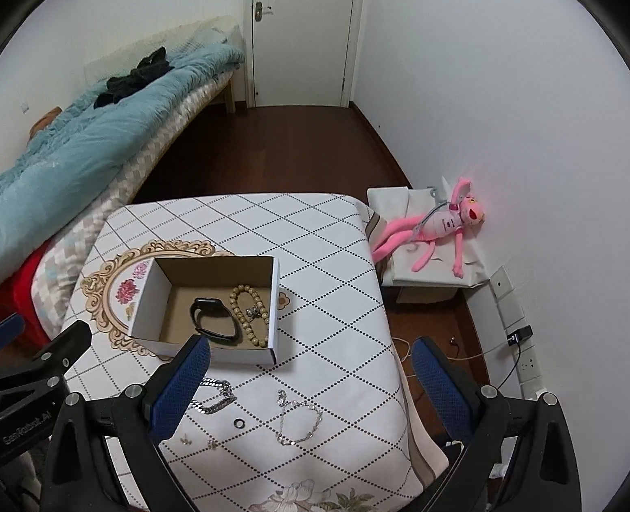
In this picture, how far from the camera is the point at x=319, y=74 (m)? It's roughly 1.759 meters from the lens.
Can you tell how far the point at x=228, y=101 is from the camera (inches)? About 69.3 inches.
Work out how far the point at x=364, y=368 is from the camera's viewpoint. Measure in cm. Close to 29.4 centimeters.
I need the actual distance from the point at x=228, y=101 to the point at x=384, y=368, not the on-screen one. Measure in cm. I'd say 223.3 centimeters.
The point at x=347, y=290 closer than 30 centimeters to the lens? no
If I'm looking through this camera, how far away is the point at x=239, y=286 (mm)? Somewhere near 345 millimeters.
